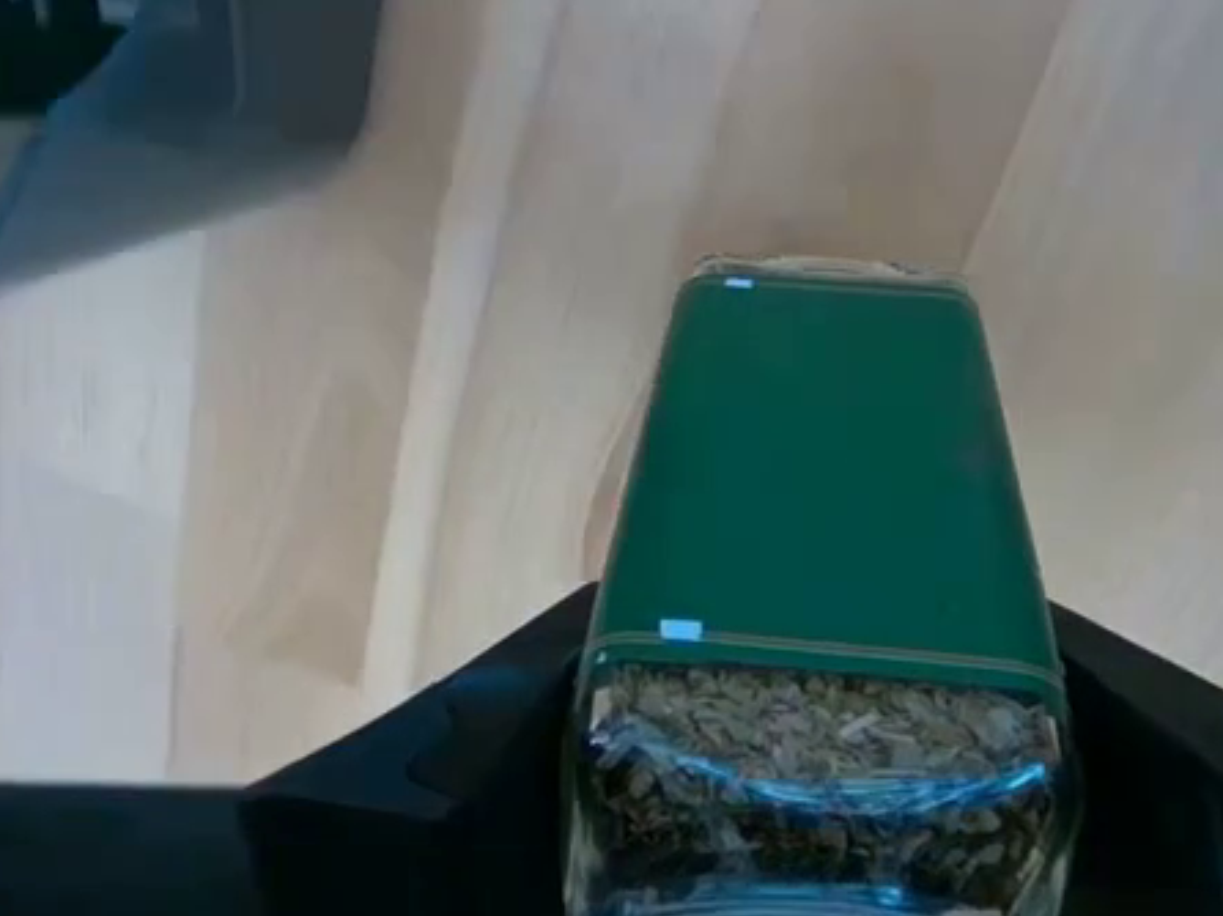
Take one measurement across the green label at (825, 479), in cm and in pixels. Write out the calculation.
Actual size ≈ 3.7 cm
Edge pixels: (635, 463), (1018, 496)
Apparent size = √((1018 - 635)² + (496 - 463)²) = 384 px
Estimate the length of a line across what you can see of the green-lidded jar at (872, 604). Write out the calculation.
Actual size ≈ 3.7 cm
Edge pixels: (599, 604), (1043, 604)
Apparent size = 1043 - 599 = 444 px
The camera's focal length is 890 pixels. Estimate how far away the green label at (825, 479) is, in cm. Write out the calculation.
Depth = focal length · actual size / apparent size = 890 · 3.7 / 384 = 8.6 cm
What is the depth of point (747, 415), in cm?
9.2
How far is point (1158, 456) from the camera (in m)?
0.16
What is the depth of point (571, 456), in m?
0.18
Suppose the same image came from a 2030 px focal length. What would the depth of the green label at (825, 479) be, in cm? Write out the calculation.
Depth = focal length · actual size / apparent size = 2030 · 3.7 / 384 = 19.6 cm
